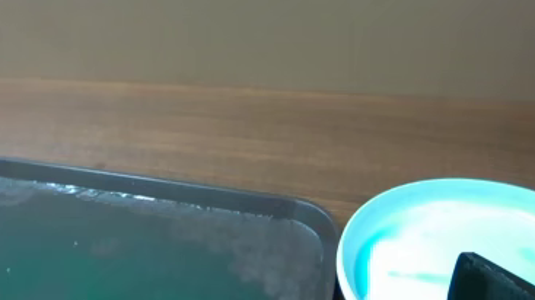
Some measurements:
To line the gripper up with the pale blue plate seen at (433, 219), it needs to move 16.1 cm right.
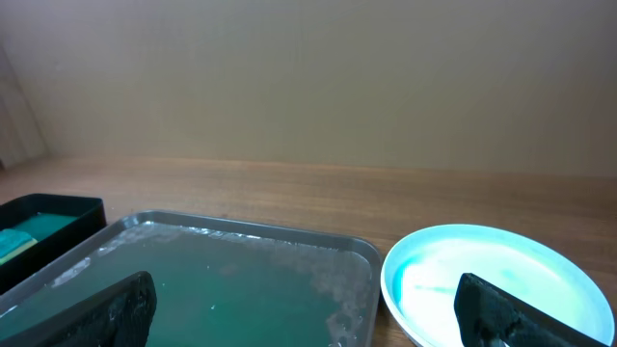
To line the gripper up with the pale blue plate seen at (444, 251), it needs to move 16.1 cm right.
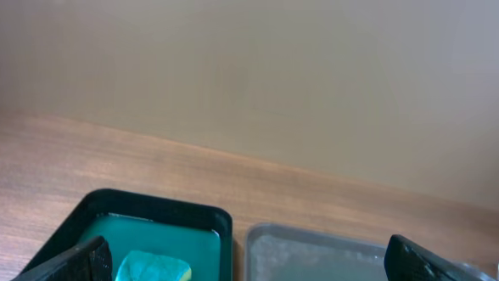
To line the gripper up with the green sponge, it needs to move 9.4 cm left.
